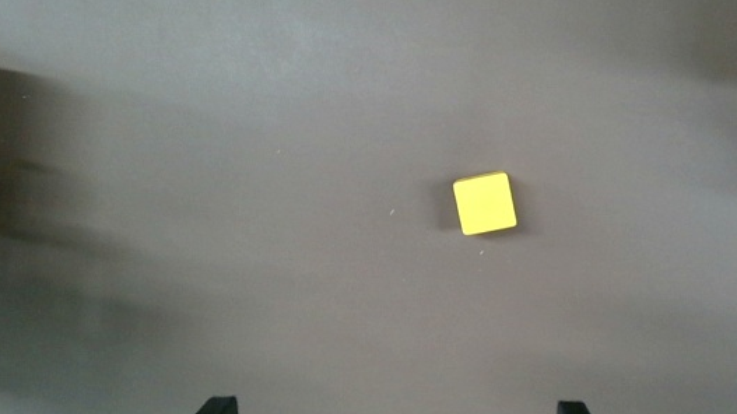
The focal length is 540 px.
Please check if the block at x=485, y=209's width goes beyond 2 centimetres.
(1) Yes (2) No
(1) Yes
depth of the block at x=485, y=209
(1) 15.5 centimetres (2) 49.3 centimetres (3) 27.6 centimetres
(2) 49.3 centimetres
